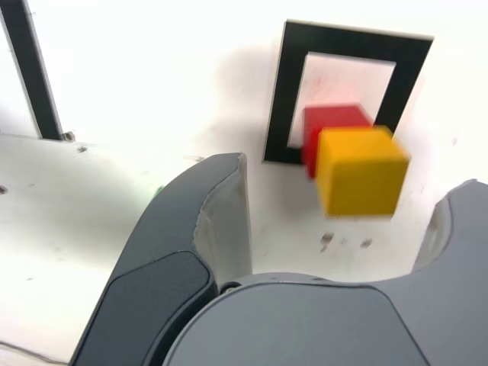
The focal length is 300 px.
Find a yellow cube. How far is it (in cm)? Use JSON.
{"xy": [361, 163], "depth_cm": 15.5}
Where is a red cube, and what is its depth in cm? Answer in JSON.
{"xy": [319, 118], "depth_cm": 20.3}
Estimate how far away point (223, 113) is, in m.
0.229
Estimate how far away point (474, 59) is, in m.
0.197
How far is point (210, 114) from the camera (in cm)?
23.0
